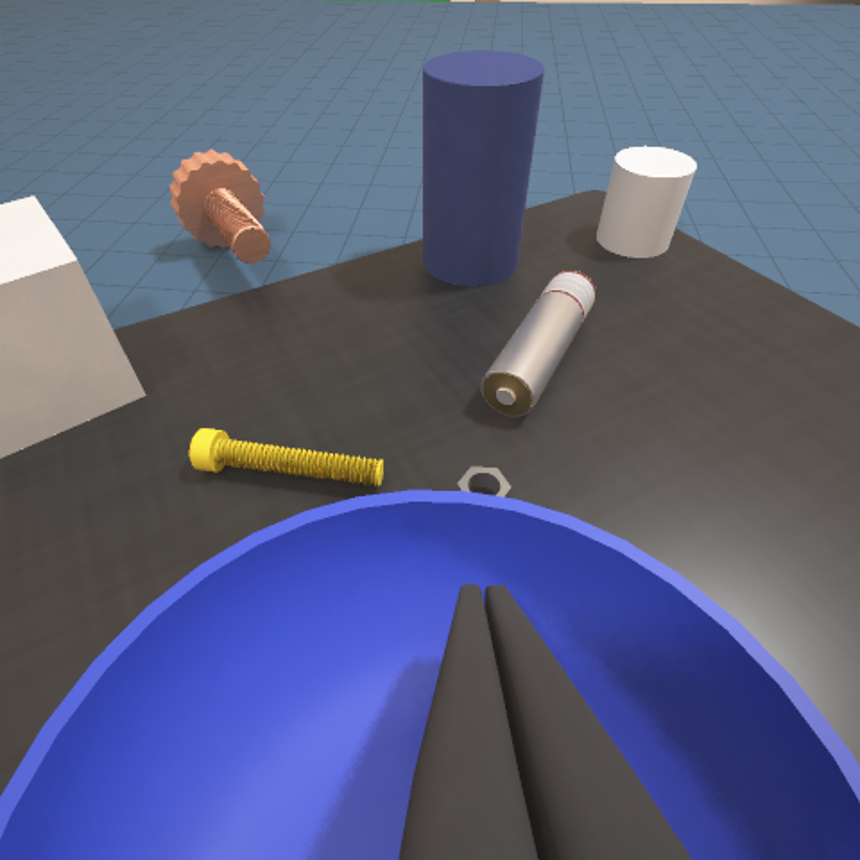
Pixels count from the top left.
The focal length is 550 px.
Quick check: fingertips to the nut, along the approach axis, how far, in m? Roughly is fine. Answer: ~0.05 m.
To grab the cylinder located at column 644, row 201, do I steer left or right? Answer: Right.
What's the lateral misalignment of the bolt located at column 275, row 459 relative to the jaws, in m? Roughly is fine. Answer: Left by 0.05 m.
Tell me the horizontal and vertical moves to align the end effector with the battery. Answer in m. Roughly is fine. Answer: Right by 0.02 m, then up by 0.04 m.
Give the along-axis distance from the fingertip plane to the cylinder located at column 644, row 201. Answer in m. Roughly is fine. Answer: ~0.15 m.
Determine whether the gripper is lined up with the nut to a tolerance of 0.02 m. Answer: Yes.
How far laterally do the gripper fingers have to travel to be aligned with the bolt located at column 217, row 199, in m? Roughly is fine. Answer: Left by 0.10 m.
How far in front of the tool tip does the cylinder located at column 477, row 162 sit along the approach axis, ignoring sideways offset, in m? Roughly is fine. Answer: ~0.11 m.
